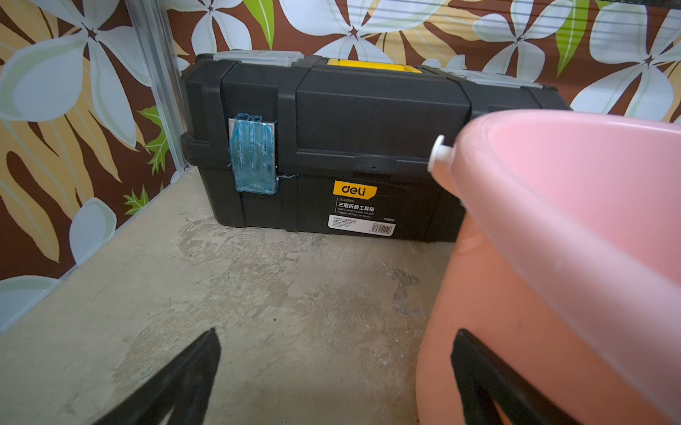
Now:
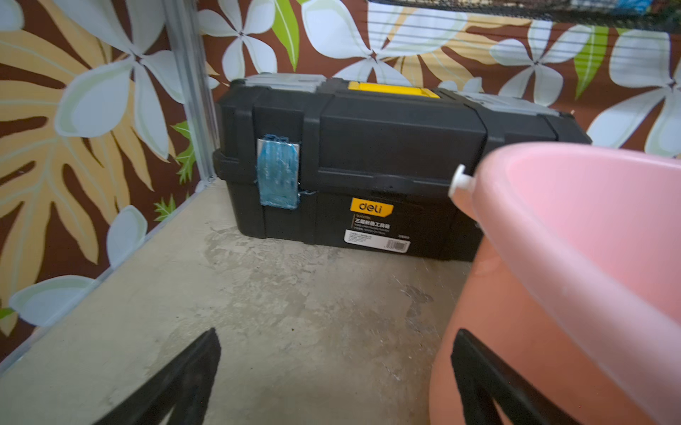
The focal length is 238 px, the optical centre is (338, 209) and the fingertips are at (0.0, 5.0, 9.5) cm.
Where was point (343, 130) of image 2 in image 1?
[321, 106]
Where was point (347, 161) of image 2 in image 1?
[326, 141]
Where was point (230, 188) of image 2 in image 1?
[203, 175]
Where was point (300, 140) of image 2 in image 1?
[275, 119]
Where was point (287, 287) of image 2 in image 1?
[268, 276]
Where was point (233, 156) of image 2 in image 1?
[203, 138]
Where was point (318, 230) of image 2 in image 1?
[301, 216]
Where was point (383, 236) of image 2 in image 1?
[368, 220]
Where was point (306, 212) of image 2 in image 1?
[286, 198]
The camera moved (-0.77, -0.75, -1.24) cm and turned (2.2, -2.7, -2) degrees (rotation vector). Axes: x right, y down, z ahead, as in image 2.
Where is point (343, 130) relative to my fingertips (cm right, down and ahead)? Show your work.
Match in image 1: (321, 106)
Lens distortion: small, but non-square pixels can throw off triangulation
Estimated depth ≈ 24.5 cm
Right of the camera ≈ 0.5 cm
Down from the camera ≈ -7.6 cm
From the fingertips = (right, down, depth) - fingertips = (0.5, -7.6, 24.5) - (0.0, 5.0, 9.5) = (0.5, -12.6, 15.0) cm
Would closing now pinch that exact spot? no
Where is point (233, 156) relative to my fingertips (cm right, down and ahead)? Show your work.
Match in image 1: (203, 138)
Lens distortion: small
Without the rotation = (203, 138) rotated by (-2.2, 2.7, 2) degrees = (221, 145)
Parallax in x = 221 - 233 = -12 px
Pixels from centre = 221 - 338 = -117 px
Depth = (focal length × move right - pixels from centre × move ahead) / parallax = (238 × (-0.77) - (-117) × (-1.24)) / (-12) = (-183.26 - 145.08) / (-12) = -328.34 / (-12) = 27.4 cm
Right of the camera ≈ -12.0 cm
Down from the camera ≈ -5.7 cm
From the fingertips = (right, down, depth) - fingertips = (-12.0, -5.7, 27.4) - (0.0, 5.0, 9.5) = (-12.0, -10.7, 17.9) cm
Would closing now pinch that exact spot? no
